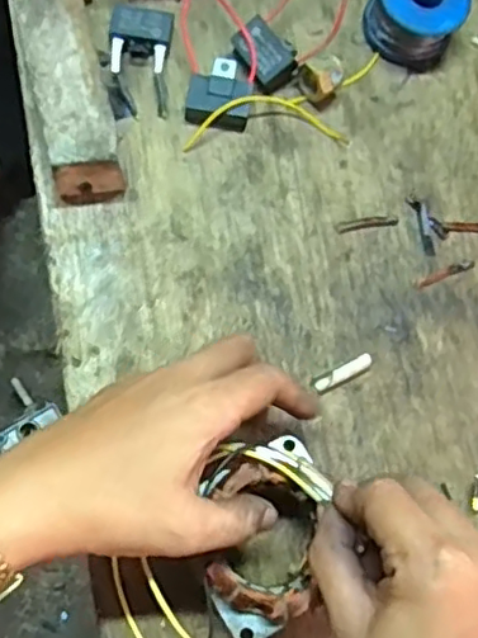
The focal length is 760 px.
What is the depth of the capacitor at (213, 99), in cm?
44.3
